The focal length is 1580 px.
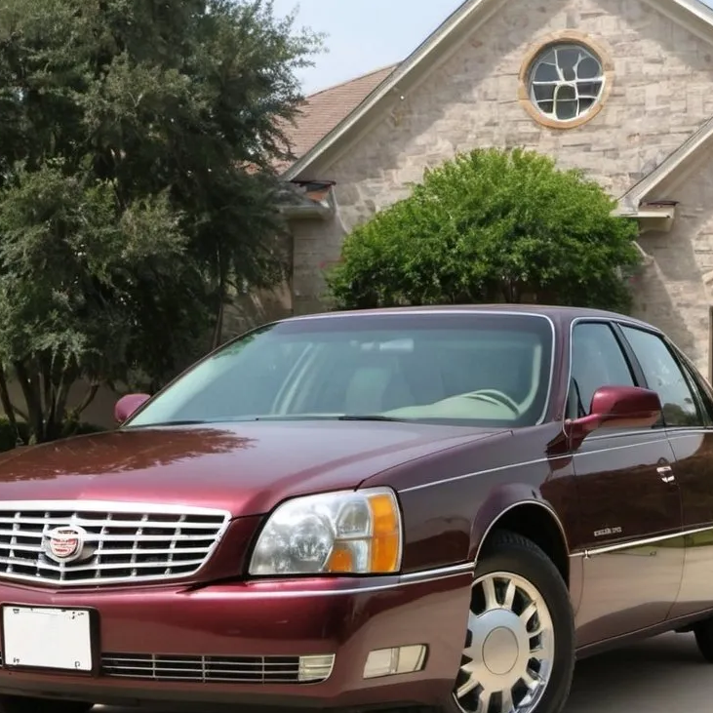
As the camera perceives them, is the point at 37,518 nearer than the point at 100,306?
Yes

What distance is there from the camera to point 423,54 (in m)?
19.1

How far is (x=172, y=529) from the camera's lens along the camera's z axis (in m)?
4.89

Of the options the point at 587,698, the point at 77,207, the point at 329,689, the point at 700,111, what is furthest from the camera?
the point at 700,111

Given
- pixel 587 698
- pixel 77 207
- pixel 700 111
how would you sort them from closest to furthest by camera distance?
pixel 587 698
pixel 77 207
pixel 700 111

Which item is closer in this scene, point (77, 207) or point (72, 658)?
point (72, 658)

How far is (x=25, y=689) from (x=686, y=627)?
11.4ft

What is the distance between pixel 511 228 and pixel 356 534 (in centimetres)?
1143

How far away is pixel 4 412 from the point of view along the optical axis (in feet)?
68.4

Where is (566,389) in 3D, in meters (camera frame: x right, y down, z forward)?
(0.82, 0.13, 6.21)

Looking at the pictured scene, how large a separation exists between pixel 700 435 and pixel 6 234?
988 centimetres

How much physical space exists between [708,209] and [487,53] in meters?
3.64

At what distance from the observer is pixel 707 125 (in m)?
16.9

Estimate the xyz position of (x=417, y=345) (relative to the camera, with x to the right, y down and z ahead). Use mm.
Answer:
(249, -44, 6424)

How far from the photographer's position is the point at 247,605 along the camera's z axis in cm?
473

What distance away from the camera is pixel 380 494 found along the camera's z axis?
16.3ft

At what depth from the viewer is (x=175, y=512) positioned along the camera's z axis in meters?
4.89

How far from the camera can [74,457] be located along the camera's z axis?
5605 millimetres

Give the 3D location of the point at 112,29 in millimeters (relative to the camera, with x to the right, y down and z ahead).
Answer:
(-2572, -3447, 16615)

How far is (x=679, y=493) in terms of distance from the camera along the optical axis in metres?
6.86

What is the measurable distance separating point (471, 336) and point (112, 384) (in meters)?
10.8

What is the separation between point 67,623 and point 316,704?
819 mm
